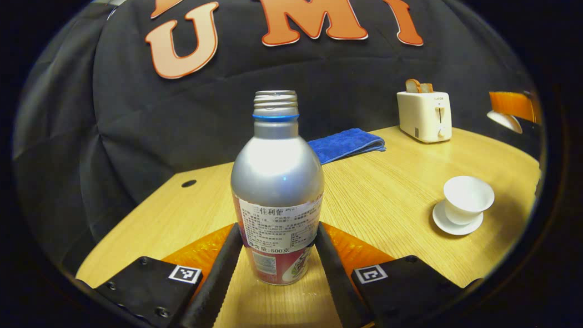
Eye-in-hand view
What is the distance between the camera and the spot at (351, 107), in inches? No need to be exact. -> 20in.
Depth reading at the spot at (195, 249), in inches? No need to be exact. -> 4in.
How far does the camera sit from the spot at (305, 99), in inches? No need to be exact. -> 19in.
Tell me how far into the scene the spot at (351, 272) sits, measured from the camera. [inches] No need to be exact. -> 3in.
Need depth of the spot at (377, 50) from the camera. [inches] No need to be exact. -> 16in.
what is distance between the spot at (305, 99) and the spot at (195, 249)
[inches] No need to be exact. -> 19in.
Distance of the spot at (295, 88) from the lens, in inches? No need to be exact. -> 18in.
